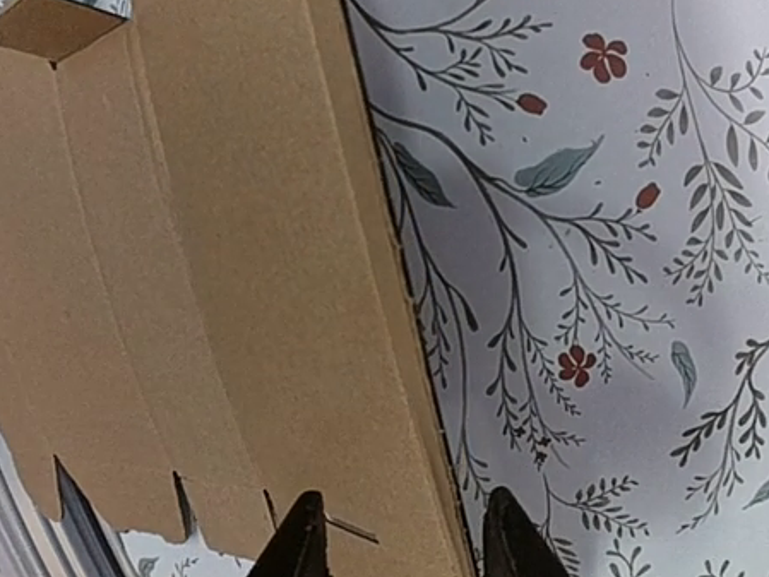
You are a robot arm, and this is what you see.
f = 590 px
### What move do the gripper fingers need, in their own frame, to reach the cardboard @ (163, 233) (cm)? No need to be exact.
left: 8 centimetres / up: 0 centimetres / forward: 11 centimetres

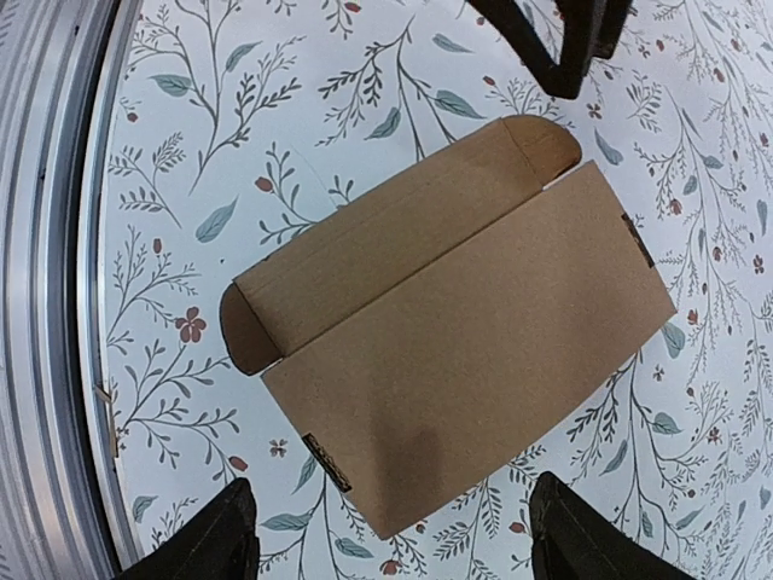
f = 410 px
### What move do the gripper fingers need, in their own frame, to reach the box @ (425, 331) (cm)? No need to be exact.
right: 1 centimetre / up: 0 centimetres / forward: 8 centimetres

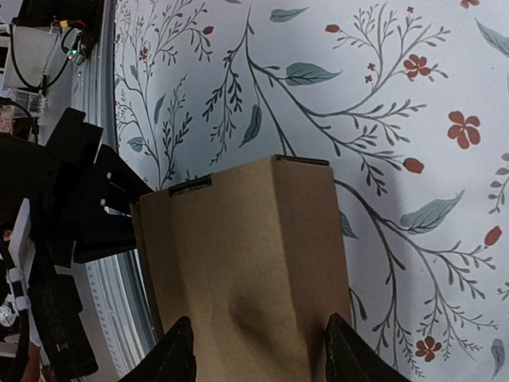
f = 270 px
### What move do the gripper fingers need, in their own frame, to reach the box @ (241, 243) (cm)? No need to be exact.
left: 1 centimetre / up: 3 centimetres / forward: 2 centimetres

